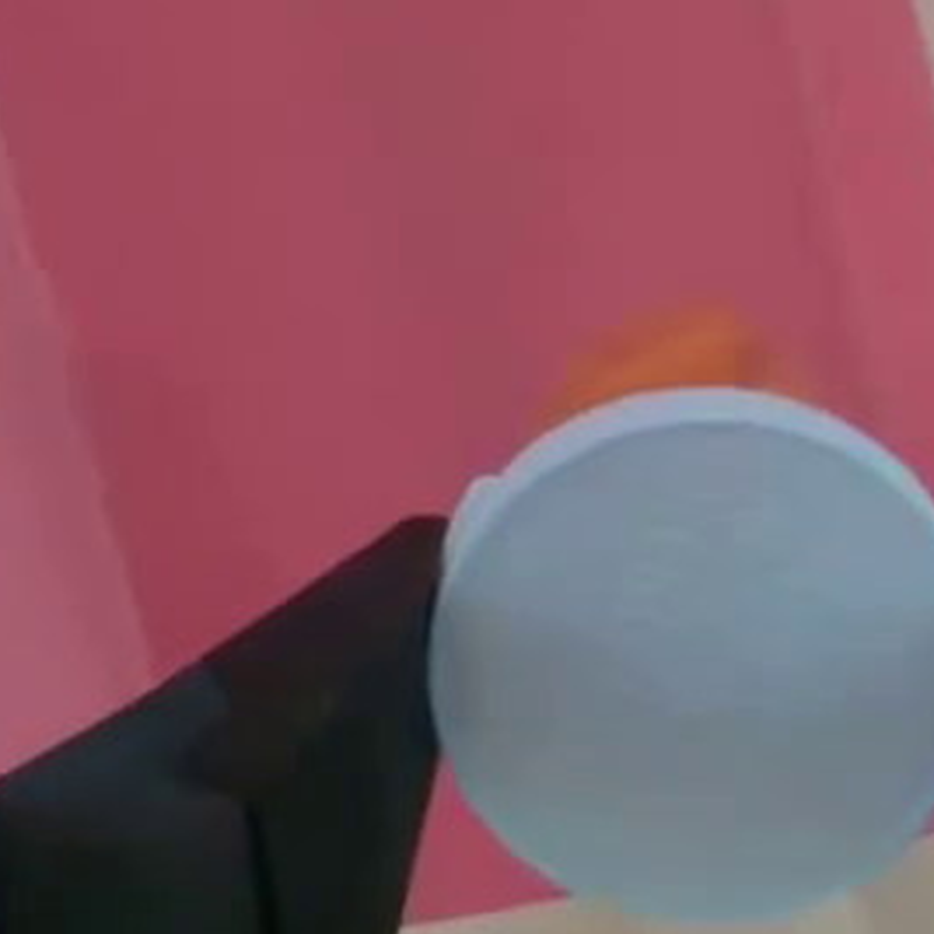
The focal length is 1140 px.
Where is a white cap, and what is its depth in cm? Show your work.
Position in the image: (711, 659)
Edge pixels: (708, 390), (708, 918)
Apparent size = 918 - 390 = 528 px
Real size ≈ 4.4 cm
Depth = focal length * real size / apparent size = 1140 * 4.4 / 528 = 9.5 cm
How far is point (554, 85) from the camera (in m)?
0.230
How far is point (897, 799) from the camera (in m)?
0.091
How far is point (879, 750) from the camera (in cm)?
9.1
